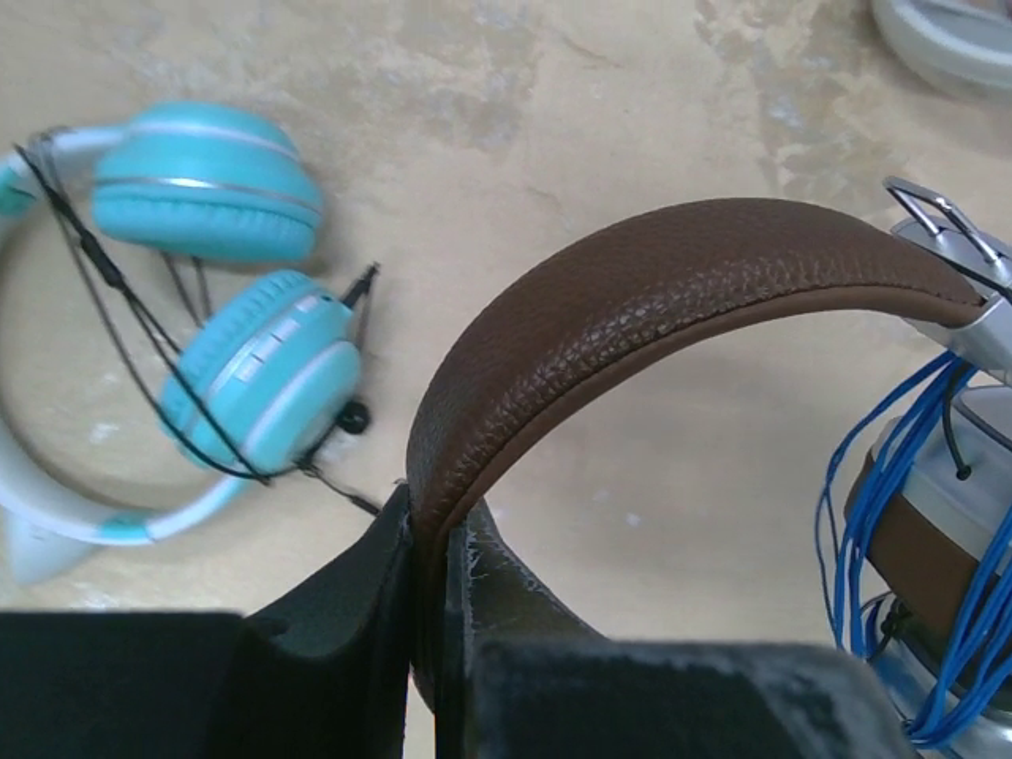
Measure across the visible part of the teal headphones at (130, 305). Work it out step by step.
Physical size ≈ 16.4 cm
Edges: (37, 140), (237, 494)
Size in pixels = √((237 - 37)² + (494 - 140)²) = 407 px
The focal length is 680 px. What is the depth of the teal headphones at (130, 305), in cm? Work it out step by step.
Depth = focal length × physical size / size in pixels = 680 × 16.4 / 407 = 27.4 cm
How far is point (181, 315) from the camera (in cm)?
32.1
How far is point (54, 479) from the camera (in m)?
0.311
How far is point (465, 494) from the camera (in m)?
0.108
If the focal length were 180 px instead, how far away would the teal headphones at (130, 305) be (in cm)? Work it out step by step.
Depth = focal length × physical size / size in pixels = 180 × 16.4 / 407 = 7.3 cm
